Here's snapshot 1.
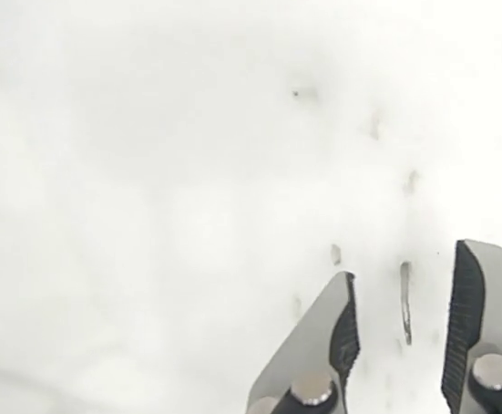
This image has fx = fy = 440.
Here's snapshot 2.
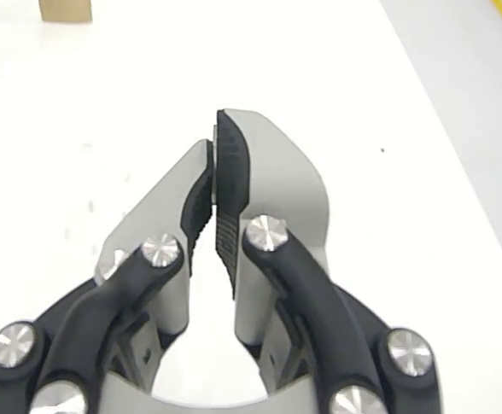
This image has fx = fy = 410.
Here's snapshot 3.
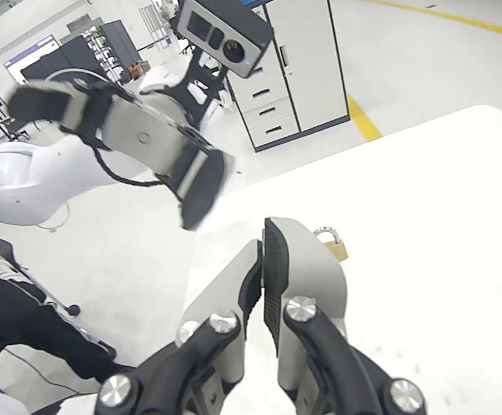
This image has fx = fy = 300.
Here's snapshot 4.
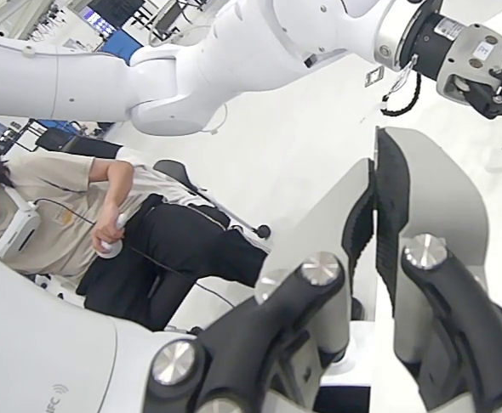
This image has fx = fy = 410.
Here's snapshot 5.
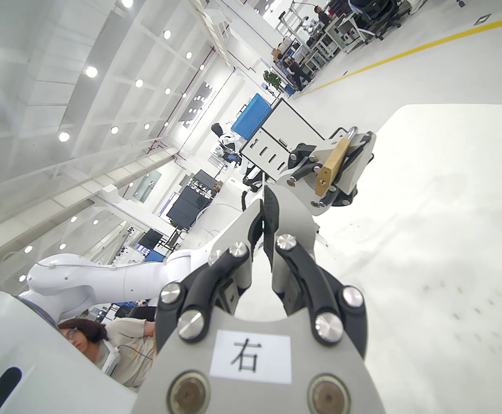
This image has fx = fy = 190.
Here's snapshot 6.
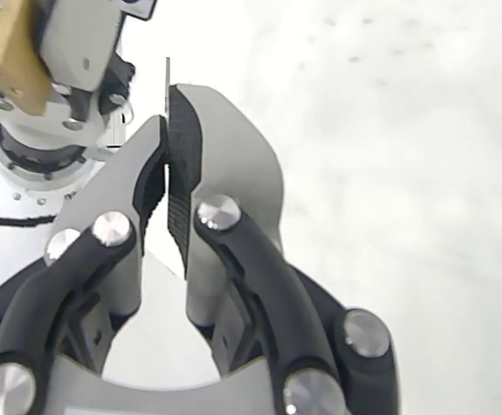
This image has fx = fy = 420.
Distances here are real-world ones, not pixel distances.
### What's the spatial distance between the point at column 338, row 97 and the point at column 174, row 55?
24.5 centimeters

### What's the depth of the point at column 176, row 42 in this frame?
45.7 centimeters

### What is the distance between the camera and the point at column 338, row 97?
29.1 centimeters

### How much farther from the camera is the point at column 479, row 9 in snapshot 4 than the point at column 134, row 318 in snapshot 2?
158.1 centimeters

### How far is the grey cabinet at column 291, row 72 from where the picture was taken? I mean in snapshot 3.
202.4 centimeters

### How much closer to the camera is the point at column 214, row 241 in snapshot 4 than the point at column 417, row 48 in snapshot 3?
177.3 centimeters

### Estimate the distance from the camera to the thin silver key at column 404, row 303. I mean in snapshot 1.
14.5 centimeters

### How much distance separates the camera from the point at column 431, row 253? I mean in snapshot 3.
36.1 centimeters

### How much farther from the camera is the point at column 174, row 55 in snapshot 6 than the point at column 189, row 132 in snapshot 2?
14.1 centimeters

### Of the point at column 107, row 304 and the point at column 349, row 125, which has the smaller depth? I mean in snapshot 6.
the point at column 107, row 304

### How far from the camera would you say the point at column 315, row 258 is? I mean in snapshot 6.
34.3 centimeters

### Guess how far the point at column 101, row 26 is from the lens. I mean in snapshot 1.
13.8 centimeters

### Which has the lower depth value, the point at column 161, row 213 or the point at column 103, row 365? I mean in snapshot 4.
the point at column 103, row 365

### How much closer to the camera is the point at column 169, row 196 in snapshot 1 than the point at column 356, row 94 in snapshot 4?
187.3 centimeters

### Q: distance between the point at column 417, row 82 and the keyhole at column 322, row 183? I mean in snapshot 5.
255.6 centimeters

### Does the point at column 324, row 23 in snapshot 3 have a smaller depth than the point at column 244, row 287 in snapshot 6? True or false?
false

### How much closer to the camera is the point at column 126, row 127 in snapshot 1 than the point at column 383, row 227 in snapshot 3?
27.6 centimeters

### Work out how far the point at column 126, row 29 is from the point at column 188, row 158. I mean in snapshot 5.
387.6 centimeters

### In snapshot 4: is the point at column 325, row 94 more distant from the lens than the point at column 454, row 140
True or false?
true

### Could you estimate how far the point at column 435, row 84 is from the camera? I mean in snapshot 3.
234.1 centimeters

